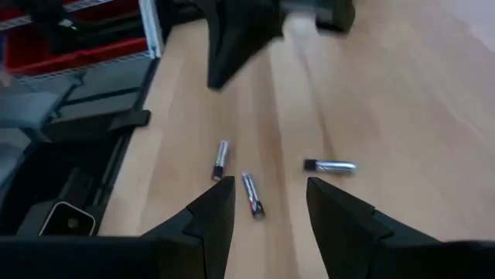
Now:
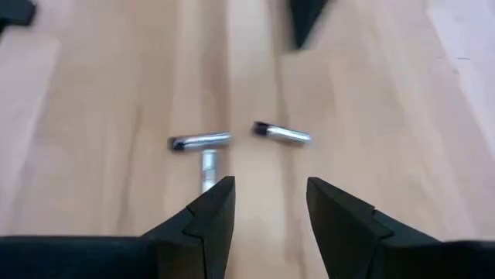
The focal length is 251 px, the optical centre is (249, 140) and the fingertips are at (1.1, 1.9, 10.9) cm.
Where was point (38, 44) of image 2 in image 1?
[151, 136]
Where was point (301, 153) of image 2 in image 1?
[350, 181]
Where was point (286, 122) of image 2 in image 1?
[333, 157]
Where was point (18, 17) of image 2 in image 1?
[140, 121]
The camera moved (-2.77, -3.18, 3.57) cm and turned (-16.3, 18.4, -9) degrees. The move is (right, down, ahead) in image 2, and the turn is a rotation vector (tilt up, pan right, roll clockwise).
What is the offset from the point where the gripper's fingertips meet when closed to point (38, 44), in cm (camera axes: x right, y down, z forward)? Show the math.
Same point in image 1: (151, 136)
Lens distortion: small
Without the rotation = (151, 136) rotated by (16.3, -18.4, 9) degrees = (38, 25)
Disparity in y = 25 - 44 = -19 px
Pixels from centre = 25 - 140 = -115 px
Depth = (focal length * move down - pixels from centre * move ahead) / disparity = (251 * (-3.18) - (-115) * 3.57) / (-19) = (-798.18 - (-410.55)) / (-19) = -387.63 / (-19) = 20.4 cm
Right of the camera: about -17.4 cm
Down from the camera: about -7.9 cm
From the fingertips = (right, down, depth) - fingertips = (-17.4, -7.9, 20.4) - (1.1, 1.9, 10.9) = (-18.5, -9.8, 9.5) cm
Between the fingers? no
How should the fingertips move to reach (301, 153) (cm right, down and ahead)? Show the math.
Same point in image 1: (350, 181)
Lens distortion: small
Without the rotation = (350, 181) rotated by (16.3, -18.4, 9) degrees = (262, 116)
Disparity in x = 262 - 301 = -39 px
Pixels from centre = 262 - 249 = 13 px
Depth = (focal length * move right - pixels from centre * move ahead) / disparity = (251 * (-2.77) - 13 * 3.57) / (-39) = (-695.27 - 46.41) / (-39) = -741.68 / (-39) = 19.0 cm
Right of the camera = (x - centre x) * depth / focal length = (301 - 249) * 19.0 / 251 = 3.9 cm
Down from the camera = (y - centre y) * depth / focal length = (153 - 140) * 19.0 / 251 = 1.0 cm
From the fingertips = (right, down, depth) - fingertips = (3.9, 1.0, 19.0) - (1.1, 1.9, 10.9) = (2.8, -0.9, 8.1) cm
Between the fingers? no
